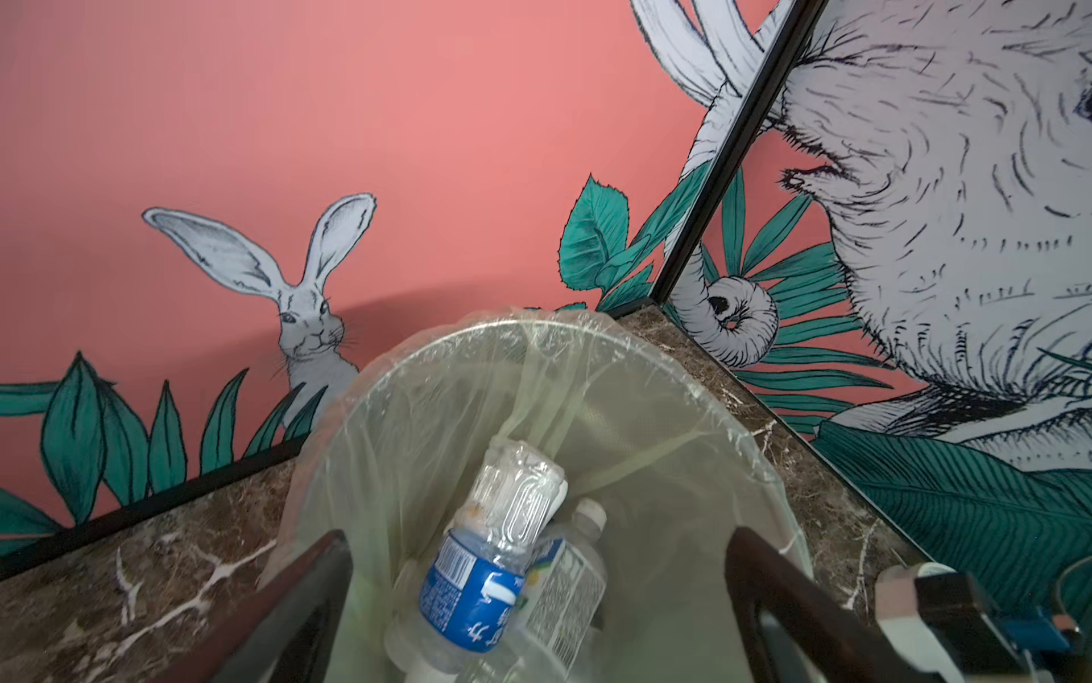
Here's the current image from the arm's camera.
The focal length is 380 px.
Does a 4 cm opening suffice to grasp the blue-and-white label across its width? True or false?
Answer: false
